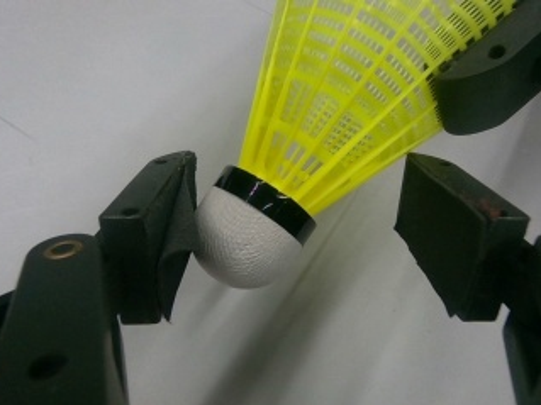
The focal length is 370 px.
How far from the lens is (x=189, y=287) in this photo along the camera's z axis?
0.12 m

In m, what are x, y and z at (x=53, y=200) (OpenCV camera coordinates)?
(-0.077, -0.001, 0.132)

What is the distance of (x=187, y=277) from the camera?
0.12m

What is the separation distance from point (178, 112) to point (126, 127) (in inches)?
0.86

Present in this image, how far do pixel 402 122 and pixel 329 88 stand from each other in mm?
19

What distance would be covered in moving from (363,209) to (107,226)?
0.10m

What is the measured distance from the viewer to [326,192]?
0.09m

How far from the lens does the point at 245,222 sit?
7.6 centimetres

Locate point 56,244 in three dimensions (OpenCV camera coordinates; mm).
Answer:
(-41, 8, 71)

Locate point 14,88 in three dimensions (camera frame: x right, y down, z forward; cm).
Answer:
(-10.4, -4.6, 15.1)

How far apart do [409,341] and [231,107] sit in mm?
115

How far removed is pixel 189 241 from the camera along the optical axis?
0.270 ft

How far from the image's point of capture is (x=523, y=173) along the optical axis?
0.16 metres

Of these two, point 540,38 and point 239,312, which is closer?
point 540,38

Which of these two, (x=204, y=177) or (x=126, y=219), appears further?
(x=204, y=177)

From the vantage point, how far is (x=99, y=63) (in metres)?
0.16

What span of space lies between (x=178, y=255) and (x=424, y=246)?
0.193 ft

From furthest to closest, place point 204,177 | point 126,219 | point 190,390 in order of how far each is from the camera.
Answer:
point 204,177, point 190,390, point 126,219

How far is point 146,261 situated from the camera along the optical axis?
0.230 ft

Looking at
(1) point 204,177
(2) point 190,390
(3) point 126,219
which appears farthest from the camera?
(1) point 204,177

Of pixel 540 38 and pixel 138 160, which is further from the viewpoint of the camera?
pixel 138 160

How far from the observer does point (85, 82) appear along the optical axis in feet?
0.52

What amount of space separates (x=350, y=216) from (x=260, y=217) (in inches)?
2.93
